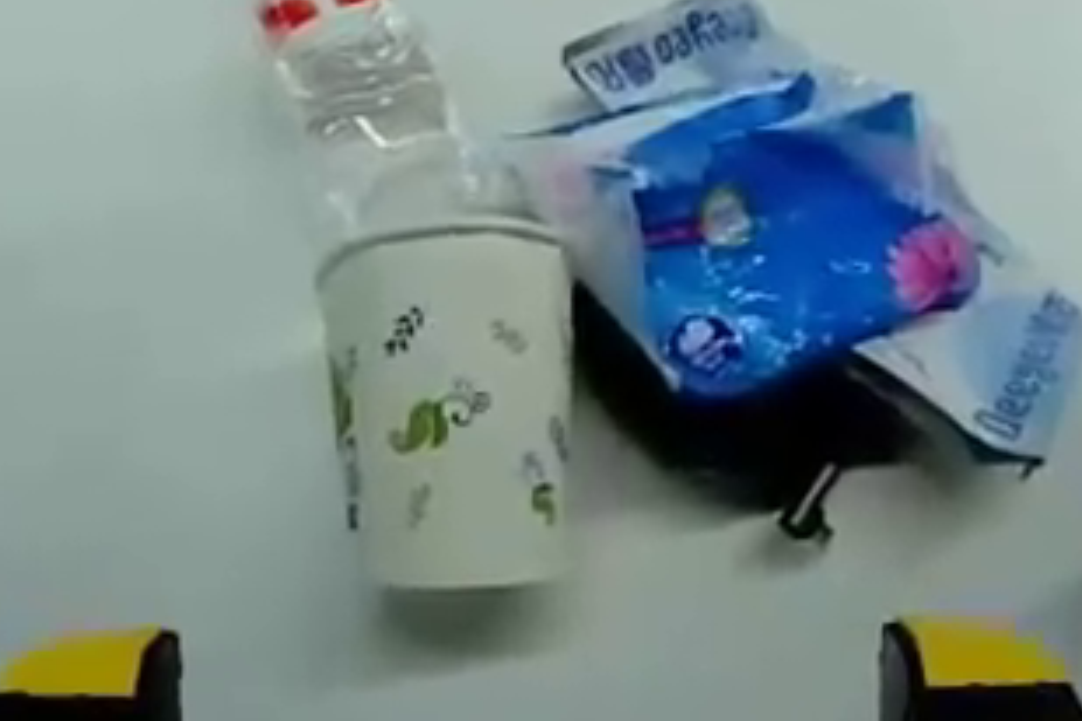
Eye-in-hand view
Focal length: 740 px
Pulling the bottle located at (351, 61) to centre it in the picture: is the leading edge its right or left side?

Right.

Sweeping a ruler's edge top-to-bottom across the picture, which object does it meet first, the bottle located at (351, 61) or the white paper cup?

The bottle.

